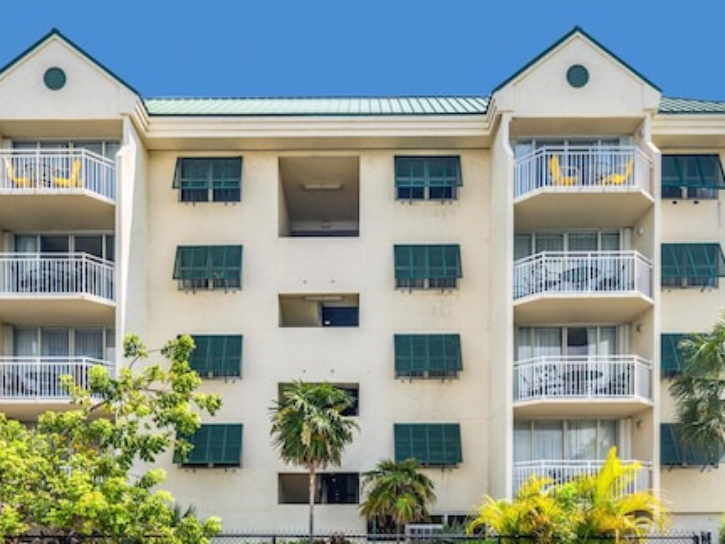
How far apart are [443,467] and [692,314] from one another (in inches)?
328

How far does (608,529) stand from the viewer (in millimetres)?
20580

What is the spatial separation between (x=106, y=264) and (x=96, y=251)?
190cm

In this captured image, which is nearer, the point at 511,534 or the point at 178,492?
the point at 511,534

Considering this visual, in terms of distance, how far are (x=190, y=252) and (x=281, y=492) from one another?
7.38m

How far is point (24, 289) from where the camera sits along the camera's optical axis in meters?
32.5

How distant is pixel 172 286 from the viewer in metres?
34.3

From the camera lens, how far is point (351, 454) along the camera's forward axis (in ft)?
111

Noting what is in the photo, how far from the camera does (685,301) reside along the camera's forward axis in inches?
1353

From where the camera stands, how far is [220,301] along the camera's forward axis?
34.3 metres

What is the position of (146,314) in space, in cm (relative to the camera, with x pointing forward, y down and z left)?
(3422, 124, 624)

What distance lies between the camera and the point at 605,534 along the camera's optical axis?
67.7ft

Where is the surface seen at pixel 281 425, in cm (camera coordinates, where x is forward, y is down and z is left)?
(3116, 404, 214)

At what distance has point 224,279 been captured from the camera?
34.1 metres

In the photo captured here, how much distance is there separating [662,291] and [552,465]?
243 inches

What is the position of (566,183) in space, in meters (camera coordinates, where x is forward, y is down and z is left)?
(32.95, -2.42, -5.60)

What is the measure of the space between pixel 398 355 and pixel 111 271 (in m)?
8.41

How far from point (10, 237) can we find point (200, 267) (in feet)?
18.8

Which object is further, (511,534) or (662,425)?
(662,425)

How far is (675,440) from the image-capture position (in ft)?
108
